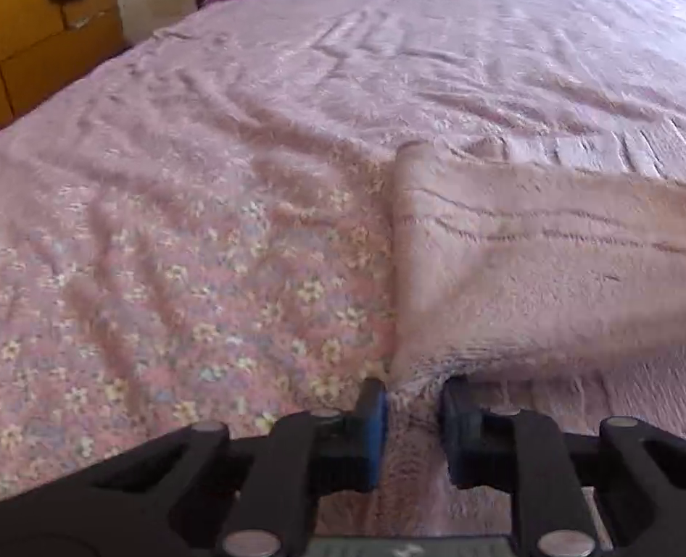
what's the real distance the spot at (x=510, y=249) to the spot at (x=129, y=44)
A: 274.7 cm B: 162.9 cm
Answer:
A
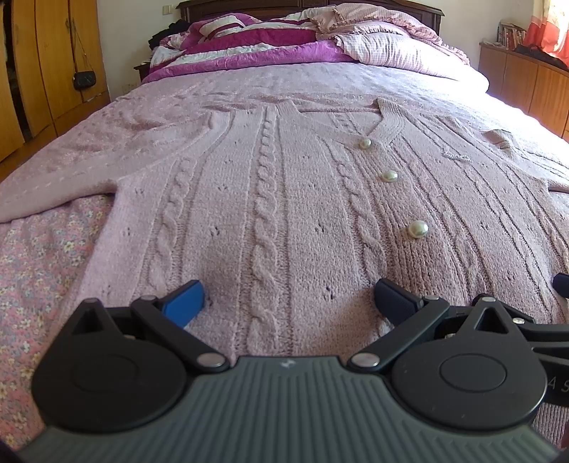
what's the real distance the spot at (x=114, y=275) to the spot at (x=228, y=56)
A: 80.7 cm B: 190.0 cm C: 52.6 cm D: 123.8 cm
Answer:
D
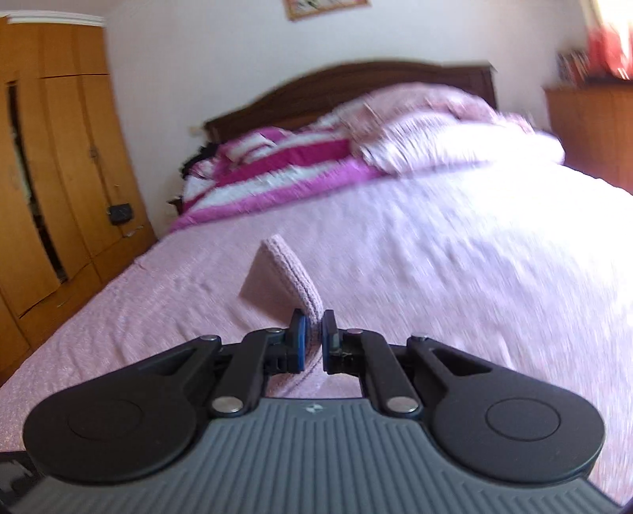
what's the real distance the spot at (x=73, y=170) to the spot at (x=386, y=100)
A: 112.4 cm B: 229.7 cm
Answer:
B
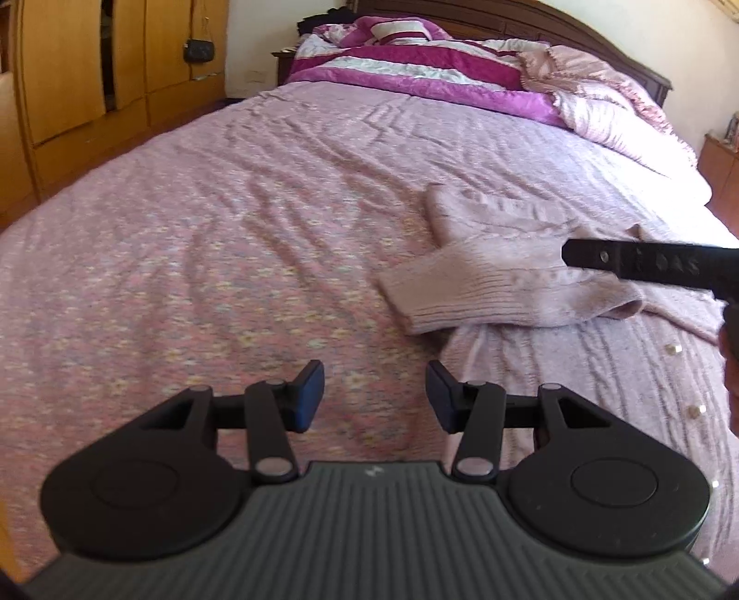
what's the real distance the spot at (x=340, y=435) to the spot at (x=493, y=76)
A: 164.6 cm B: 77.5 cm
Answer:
A
